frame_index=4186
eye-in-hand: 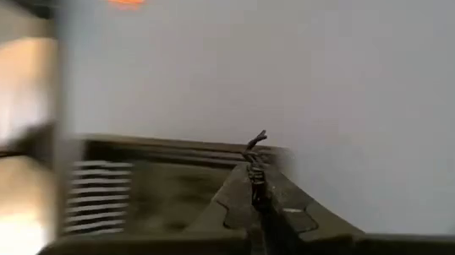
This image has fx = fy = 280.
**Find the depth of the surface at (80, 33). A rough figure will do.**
Roughly 281 mm.

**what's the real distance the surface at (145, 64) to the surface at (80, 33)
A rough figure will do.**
About 88 mm apart.

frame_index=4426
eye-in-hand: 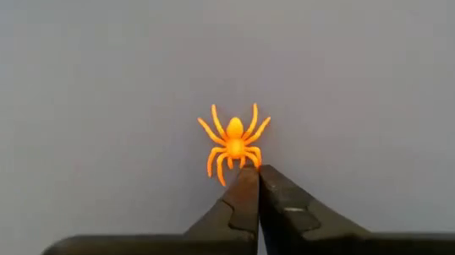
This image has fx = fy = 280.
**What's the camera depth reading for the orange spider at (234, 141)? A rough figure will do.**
89 mm.

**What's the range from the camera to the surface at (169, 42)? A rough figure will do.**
94 mm, roughly.

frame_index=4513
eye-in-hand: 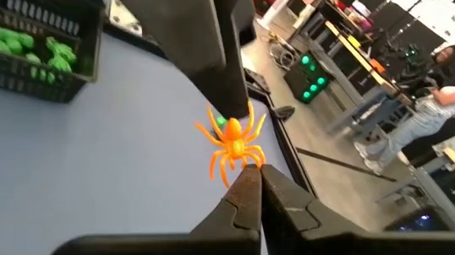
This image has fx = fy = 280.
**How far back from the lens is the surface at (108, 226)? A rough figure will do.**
Maybe 232 mm.

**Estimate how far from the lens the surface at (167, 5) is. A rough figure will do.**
90 mm or so.

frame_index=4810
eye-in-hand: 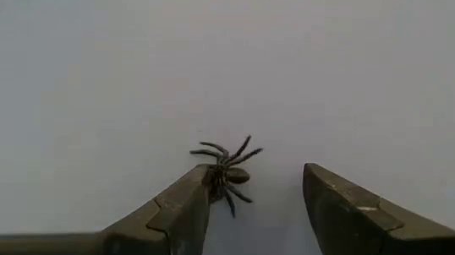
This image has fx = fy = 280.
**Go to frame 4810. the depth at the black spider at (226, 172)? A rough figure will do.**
It's roughly 109 mm from the lens.

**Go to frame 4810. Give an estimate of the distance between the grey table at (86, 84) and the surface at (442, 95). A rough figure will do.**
Looks like 163 mm.

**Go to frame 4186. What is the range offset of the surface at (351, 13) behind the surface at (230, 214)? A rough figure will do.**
150 mm.

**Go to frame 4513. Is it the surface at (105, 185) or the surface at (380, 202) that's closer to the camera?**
The surface at (105, 185) is in front.

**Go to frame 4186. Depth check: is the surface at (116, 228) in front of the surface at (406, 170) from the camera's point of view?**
no

